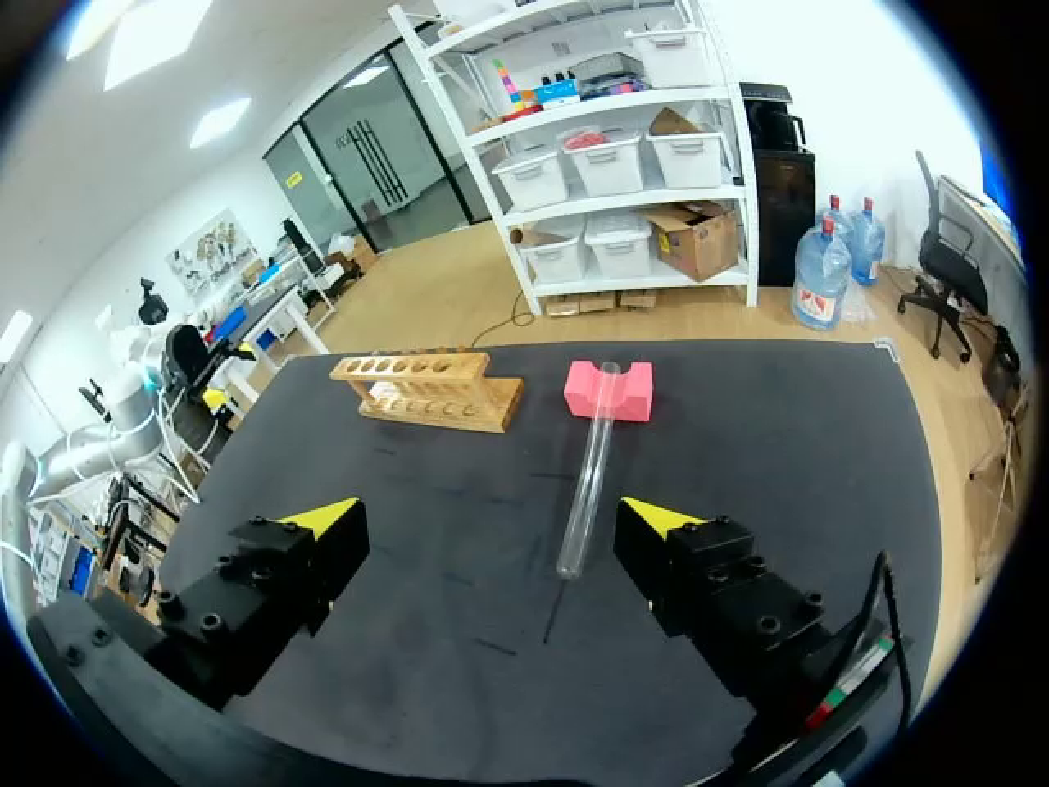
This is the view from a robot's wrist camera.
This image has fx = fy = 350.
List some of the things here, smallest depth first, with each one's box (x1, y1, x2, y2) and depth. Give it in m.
1. pink foam block: [564, 361, 654, 421], 0.296 m
2. wooden test tube rack: [329, 353, 523, 433], 0.405 m
3. white plastic storage bin: [646, 131, 731, 189], 0.945 m
4. white plastic storage bin: [562, 131, 643, 197], 1.114 m
5. white metal shelf: [505, 169, 746, 225], 1.125 m
6. cardboard box: [644, 202, 739, 282], 1.172 m
7. white plastic storage bin: [492, 146, 569, 210], 1.267 m
8. white plastic storage bin: [585, 212, 652, 279], 1.363 m
9. white metal shelf: [533, 257, 747, 297], 1.408 m
10. cardboard box: [620, 289, 657, 308], 1.532 m
11. white plastic storage bin: [520, 216, 587, 284], 1.582 m
12. cardboard box: [579, 292, 616, 313], 1.658 m
13. cardboard box: [544, 295, 580, 316], 1.757 m

